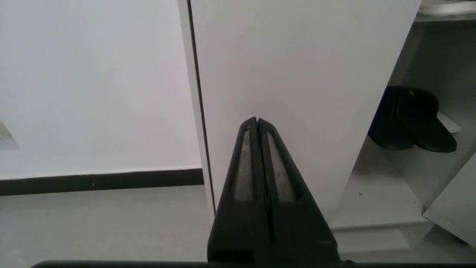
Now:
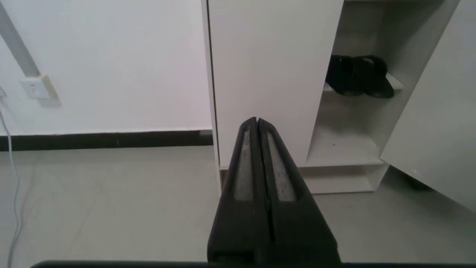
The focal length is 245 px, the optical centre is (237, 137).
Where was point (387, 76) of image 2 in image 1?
[439, 116]
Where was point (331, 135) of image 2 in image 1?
[356, 181]
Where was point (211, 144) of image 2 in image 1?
[207, 184]
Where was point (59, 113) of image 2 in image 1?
[16, 154]
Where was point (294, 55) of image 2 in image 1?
[324, 108]
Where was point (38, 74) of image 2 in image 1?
out of view
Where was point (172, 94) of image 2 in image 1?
[156, 130]
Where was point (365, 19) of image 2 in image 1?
hidden
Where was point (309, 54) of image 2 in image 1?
[346, 106]
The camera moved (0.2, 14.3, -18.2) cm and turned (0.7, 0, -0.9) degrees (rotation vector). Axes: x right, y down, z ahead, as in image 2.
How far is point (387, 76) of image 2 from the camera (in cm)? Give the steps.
Match in image 1: (439, 116)
Lens distortion: small
With the camera's turn undone = (439, 116) rotated by (-0.7, 0, 0.9) degrees = (439, 122)
Parallax in x = 439 - 387 = 52 px
Pixels from centre = 439 - 237 = 202 px
Depth = (focal length * move right - pixels from centre * move ahead) / parallax = (245 * 0.2 - 202 * (-18.2)) / 52 = (49 - (-3676.4)) / 52 = 3725.4 / 52 = 71.6 cm
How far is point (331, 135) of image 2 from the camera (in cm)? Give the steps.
Match in image 1: (356, 181)
Lens distortion: small
With the camera's turn undone = (356, 181) rotated by (-0.7, 0, 0.9) degrees = (356, 186)
Parallax in y = 186 - 135 = 51 px
Pixels from centre = 186 - 137 = 49 px
Depth = (focal length * move down - pixels from centre * move ahead) / parallax = (245 * 14.3 - 49 * (-18.2)) / 51 = (3503.5 - (-891.8)) / 51 = 4395.3 / 51 = 86.2 cm
